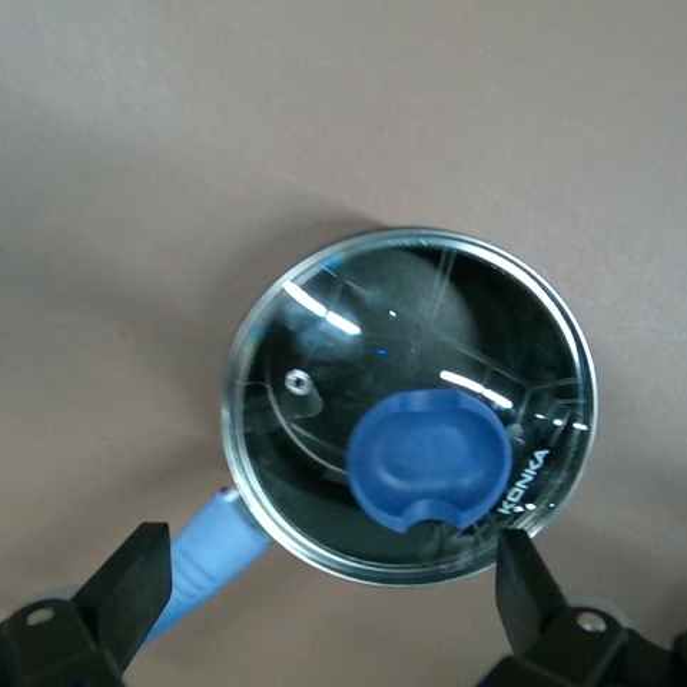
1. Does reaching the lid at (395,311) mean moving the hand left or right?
right
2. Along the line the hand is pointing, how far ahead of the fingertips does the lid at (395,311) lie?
144 millimeters
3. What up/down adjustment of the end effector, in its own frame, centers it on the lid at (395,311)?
up: 71 millimeters
